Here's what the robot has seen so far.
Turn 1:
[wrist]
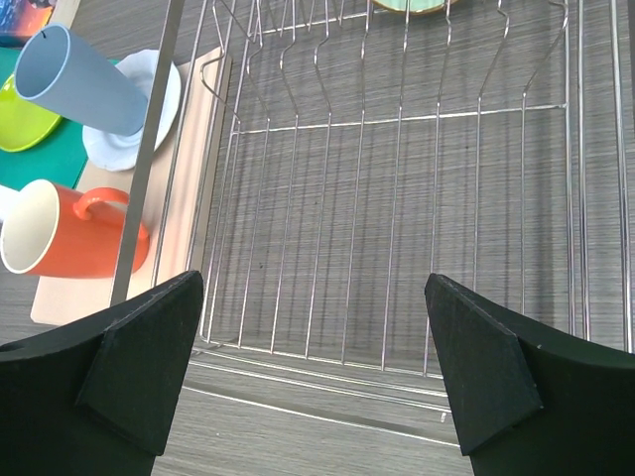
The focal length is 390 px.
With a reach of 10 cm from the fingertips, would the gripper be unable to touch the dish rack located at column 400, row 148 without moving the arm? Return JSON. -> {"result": true}
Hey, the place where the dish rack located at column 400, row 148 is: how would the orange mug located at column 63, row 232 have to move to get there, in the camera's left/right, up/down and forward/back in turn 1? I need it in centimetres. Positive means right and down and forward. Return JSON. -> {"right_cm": 27.7, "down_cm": -7.2, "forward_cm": 2.0}
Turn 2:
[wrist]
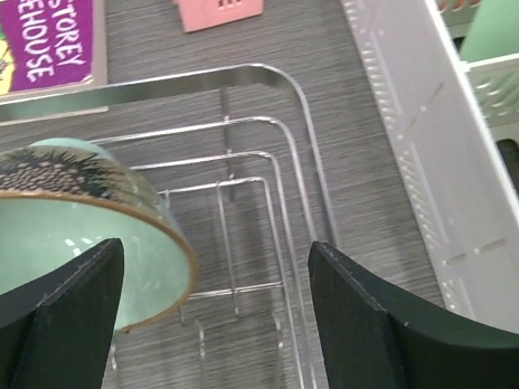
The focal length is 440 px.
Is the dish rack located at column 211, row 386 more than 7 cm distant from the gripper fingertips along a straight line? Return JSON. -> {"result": true}
